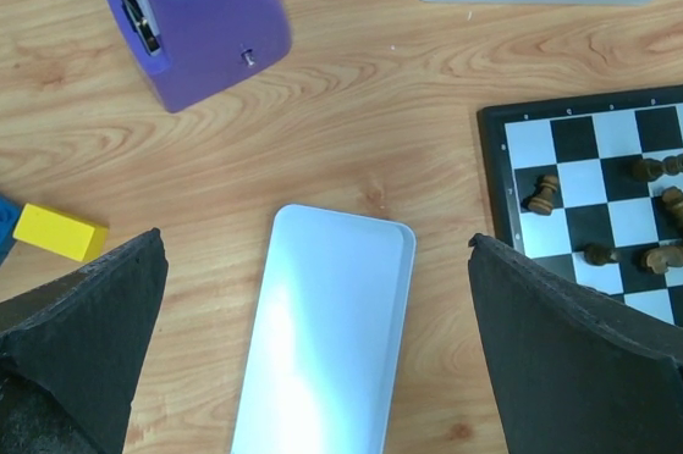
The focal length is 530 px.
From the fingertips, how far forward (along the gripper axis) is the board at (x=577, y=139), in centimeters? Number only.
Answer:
17.9
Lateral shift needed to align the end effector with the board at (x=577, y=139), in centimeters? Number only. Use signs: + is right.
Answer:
18.2
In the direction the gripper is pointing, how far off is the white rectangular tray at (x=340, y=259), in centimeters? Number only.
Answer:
11.2
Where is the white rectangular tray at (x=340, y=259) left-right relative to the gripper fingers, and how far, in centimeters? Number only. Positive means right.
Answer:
1.4
